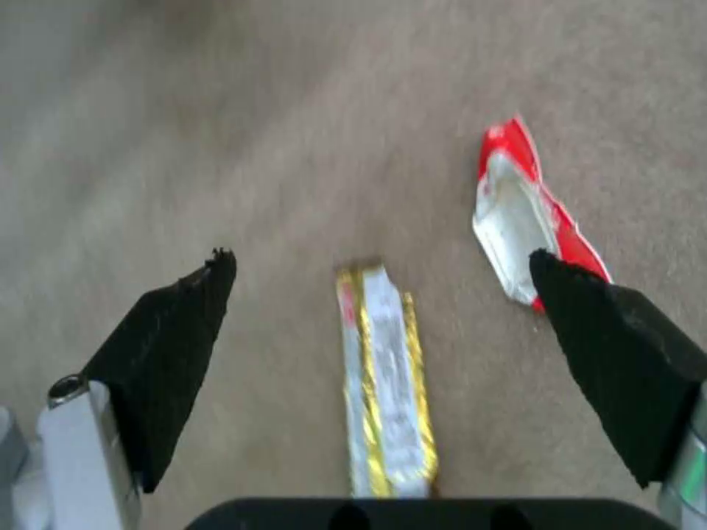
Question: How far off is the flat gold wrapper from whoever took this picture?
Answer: Approximately 32.5 centimetres

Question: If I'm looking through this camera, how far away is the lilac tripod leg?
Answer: Not in this picture

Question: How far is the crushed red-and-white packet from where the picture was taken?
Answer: Approximately 32.3 centimetres

